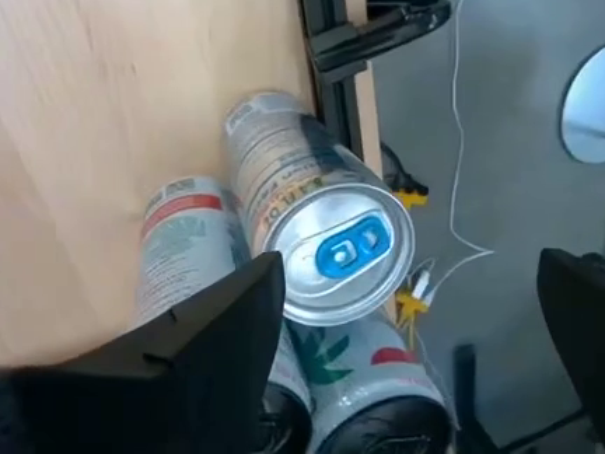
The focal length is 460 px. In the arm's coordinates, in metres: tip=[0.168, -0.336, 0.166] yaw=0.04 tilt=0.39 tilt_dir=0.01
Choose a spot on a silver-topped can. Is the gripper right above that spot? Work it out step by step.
Silver-topped can: pixel (324, 215)
Going straight down, the gripper lands at: (348, 216)
Gap right in the picture ~ -0.008 m
Gap up in the picture ~ 0.001 m
Picture right, in the arm's axes = (cos(yaw), sin(yaw)) = (cos(0.04), sin(0.04)) = (0.999, 0.040)
Picture up, in the arm's axes = (-sin(yaw), cos(yaw)) = (-0.040, 0.999)
Move = gap right * picture right + gap up * picture up = -0.008 * (0.999, 0.040) + 0.001 * (-0.040, 0.999) = (-0.008, 0.001) m
New position = tip + move = (0.168, -0.336) + (-0.008, 0.001) = (0.160, -0.335) m
Distance to move = sqrt((-0.008)**2 + 0.001**2) = 0.008 m
Lined up (within 0.02 m)? 0.008 < 0.02, so yes
